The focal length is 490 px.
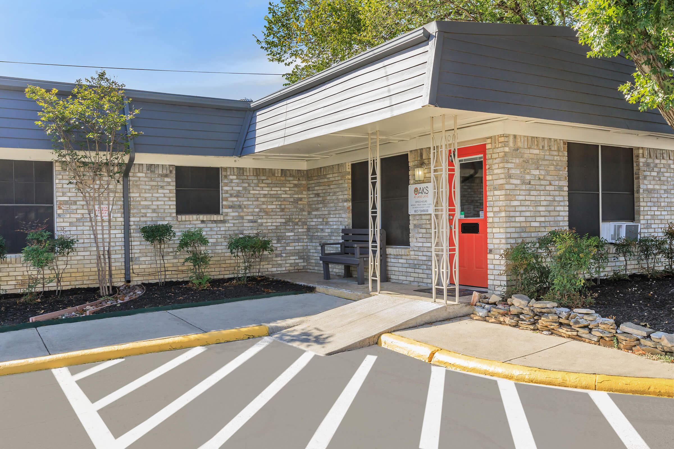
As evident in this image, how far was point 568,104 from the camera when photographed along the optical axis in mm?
7820

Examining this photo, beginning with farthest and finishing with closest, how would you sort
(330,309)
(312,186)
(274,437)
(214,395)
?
(312,186)
(330,309)
(214,395)
(274,437)

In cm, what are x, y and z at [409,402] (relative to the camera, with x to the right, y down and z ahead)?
(67, 165, 457)

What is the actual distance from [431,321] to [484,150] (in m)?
3.22

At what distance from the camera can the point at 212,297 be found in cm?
967

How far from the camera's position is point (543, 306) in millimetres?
6855

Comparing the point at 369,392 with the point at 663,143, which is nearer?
the point at 369,392

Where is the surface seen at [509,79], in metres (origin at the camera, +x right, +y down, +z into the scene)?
(2.52, -2.12, 7.18)

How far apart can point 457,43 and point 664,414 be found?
492 cm

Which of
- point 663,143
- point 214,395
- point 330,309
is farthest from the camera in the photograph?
point 663,143

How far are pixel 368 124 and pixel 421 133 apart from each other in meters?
1.78

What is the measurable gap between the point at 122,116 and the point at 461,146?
6555 mm

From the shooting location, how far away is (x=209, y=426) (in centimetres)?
409

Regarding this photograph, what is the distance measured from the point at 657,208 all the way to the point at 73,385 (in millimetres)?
11016

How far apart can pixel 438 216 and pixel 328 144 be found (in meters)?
3.10

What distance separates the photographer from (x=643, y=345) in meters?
5.74

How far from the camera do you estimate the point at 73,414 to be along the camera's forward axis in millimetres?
4379

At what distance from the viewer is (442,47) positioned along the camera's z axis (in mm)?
6547

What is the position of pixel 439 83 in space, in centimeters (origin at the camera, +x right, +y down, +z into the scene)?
(136, -187, 651)

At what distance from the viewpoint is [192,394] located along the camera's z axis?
479 cm

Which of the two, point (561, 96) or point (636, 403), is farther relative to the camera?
point (561, 96)

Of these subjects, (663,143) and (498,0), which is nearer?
(663,143)

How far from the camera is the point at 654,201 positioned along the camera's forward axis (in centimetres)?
1029
